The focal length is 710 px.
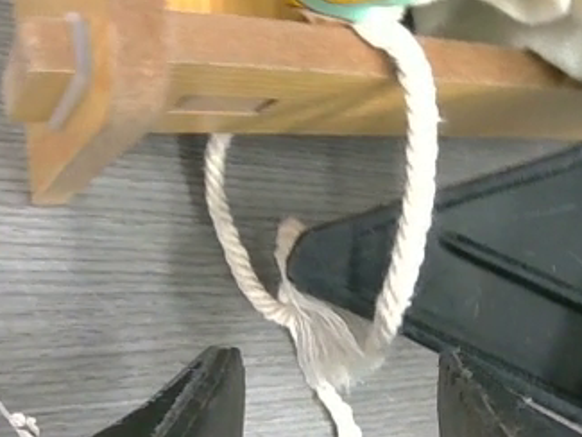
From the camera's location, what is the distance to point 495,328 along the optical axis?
0.486 feet

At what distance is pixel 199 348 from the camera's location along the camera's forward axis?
0.727 ft

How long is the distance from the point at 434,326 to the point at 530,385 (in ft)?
0.079

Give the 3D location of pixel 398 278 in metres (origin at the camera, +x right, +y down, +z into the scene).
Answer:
(0.023, 0.013, 0.146)

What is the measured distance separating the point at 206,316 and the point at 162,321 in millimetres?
14

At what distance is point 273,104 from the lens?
0.154 m

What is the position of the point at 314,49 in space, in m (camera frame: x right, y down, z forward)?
(0.005, -0.031, 0.135)

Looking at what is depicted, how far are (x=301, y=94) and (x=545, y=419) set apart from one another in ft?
0.270

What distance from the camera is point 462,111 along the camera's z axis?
0.173m

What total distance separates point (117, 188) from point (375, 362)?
0.339 feet

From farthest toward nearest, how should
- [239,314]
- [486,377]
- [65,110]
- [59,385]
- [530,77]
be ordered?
[239,314] > [59,385] > [530,77] > [65,110] > [486,377]

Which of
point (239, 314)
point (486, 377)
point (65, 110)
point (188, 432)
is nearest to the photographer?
point (188, 432)

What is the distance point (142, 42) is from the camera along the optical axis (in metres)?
0.115

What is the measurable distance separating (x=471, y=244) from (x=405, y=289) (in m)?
0.018

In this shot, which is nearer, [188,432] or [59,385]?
[188,432]

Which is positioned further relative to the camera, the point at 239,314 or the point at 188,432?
the point at 239,314

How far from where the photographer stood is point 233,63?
0.126 meters

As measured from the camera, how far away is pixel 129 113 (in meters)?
0.119

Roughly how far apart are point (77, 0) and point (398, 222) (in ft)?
0.249

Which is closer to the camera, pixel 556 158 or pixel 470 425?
pixel 470 425

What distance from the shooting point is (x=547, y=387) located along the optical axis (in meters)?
0.143

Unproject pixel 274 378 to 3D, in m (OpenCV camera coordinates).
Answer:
(-0.005, 0.053, 0.231)

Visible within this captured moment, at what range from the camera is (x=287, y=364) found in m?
0.234
